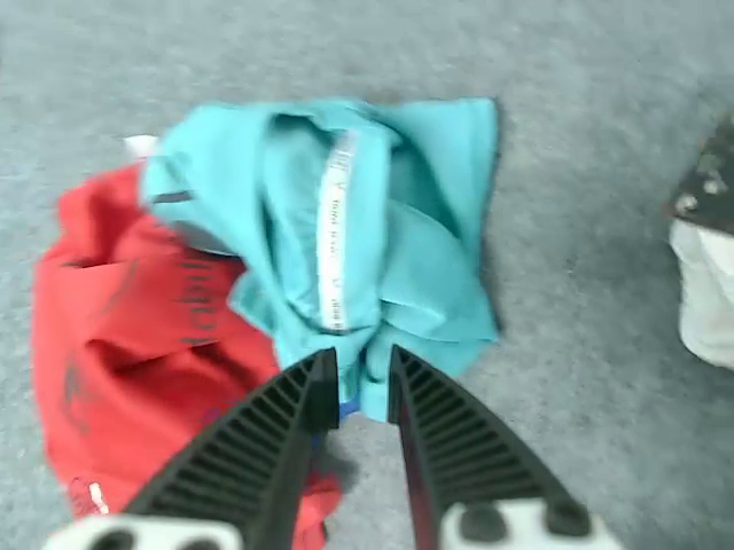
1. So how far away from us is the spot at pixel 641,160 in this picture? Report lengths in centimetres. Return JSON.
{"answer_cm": 28.8}
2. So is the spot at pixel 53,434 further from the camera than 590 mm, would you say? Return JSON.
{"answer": false}
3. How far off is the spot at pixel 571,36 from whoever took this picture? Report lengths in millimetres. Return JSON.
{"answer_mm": 307}
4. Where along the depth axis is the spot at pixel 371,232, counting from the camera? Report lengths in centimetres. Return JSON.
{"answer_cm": 22.6}
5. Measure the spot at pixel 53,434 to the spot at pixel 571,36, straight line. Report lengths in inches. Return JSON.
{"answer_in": 15.4}
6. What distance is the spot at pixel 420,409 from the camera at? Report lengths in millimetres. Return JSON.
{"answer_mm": 105}
